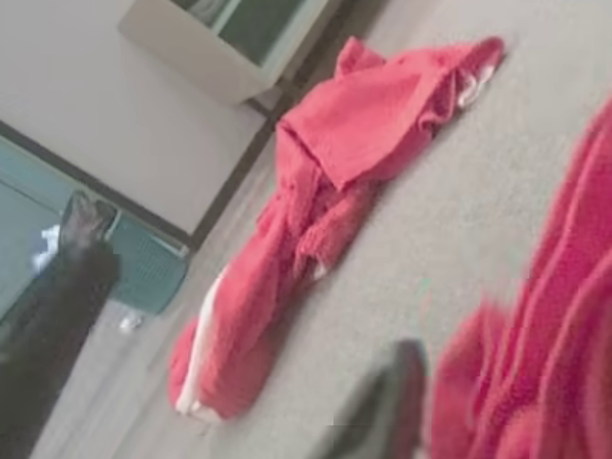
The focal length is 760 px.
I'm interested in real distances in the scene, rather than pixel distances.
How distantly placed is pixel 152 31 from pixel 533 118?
2.21 m

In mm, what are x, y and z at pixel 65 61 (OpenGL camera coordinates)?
(-656, 469, -2477)

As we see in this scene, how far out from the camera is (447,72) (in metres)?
0.37

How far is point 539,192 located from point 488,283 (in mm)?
39

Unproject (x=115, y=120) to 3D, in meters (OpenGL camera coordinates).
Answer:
(-0.538, 0.317, -2.529)

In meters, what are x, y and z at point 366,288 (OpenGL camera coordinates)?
(0.028, -0.027, -0.360)

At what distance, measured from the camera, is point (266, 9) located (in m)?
2.32

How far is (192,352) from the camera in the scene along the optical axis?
42.9 cm

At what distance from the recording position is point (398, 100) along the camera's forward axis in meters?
0.42

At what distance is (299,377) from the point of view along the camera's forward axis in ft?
1.24

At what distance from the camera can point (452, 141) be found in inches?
14.46

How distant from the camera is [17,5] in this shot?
95.72 inches

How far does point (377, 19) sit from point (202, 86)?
1.952ft

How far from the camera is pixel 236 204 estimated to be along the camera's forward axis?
2607 mm

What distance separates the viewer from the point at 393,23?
7.106 feet
